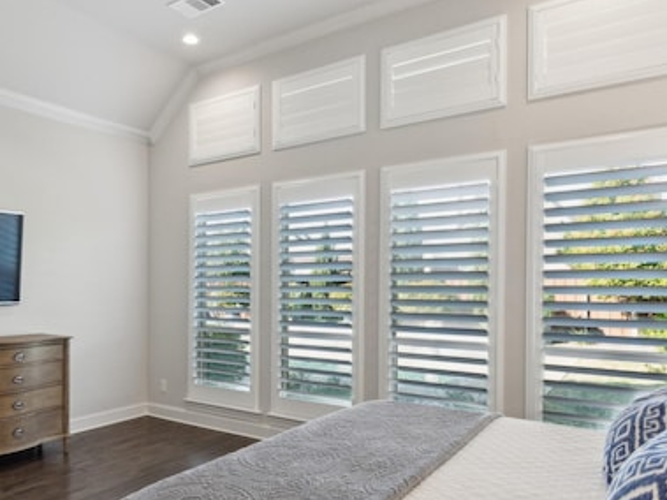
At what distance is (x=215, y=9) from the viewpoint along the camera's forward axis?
13.0 feet

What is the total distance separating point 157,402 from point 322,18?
3.74 meters

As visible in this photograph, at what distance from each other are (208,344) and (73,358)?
1197 mm

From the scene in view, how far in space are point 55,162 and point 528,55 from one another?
3738 millimetres

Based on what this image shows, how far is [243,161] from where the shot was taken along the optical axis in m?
4.60

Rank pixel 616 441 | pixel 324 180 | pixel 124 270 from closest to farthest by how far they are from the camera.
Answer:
pixel 616 441 → pixel 324 180 → pixel 124 270

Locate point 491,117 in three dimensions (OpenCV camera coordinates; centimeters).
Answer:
(100, -84, 359)

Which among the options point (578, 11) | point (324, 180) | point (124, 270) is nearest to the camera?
point (578, 11)

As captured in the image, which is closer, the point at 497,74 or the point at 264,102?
the point at 497,74

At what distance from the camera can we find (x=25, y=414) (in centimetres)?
355

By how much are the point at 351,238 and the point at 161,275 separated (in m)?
2.15

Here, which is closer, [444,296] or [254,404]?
[444,296]

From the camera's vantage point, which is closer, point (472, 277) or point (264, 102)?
point (472, 277)

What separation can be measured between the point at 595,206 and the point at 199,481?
2714mm

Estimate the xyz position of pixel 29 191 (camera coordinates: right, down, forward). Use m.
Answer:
(-2.54, -0.49, 4.19)

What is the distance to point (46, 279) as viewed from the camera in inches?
168

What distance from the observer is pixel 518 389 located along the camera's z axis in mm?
3382

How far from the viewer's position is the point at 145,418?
4.91 meters

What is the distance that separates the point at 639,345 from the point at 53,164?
449cm

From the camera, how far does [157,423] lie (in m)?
4.73

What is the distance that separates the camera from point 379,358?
3823mm

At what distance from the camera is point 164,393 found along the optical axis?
4.93m

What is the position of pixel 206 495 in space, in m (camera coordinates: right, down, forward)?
(-0.36, 0.69, 1.40)
